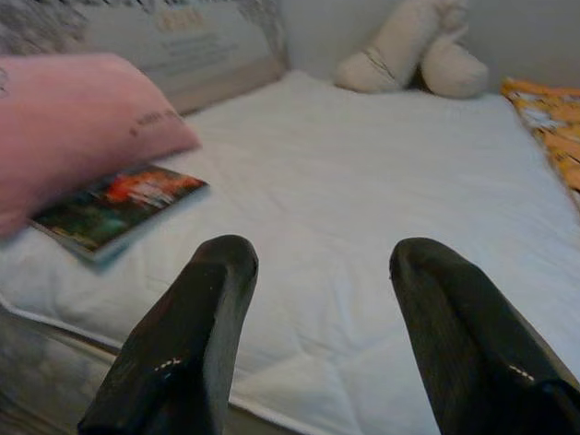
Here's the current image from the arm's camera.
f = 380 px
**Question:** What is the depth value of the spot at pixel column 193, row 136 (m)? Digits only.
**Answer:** 0.73

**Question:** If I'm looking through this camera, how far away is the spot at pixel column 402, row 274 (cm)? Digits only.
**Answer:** 10

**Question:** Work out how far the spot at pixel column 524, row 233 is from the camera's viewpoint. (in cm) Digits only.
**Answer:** 50

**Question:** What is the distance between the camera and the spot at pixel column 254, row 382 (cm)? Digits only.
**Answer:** 37

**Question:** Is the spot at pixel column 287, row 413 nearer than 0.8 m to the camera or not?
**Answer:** yes

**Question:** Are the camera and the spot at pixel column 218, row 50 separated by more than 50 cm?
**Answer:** yes

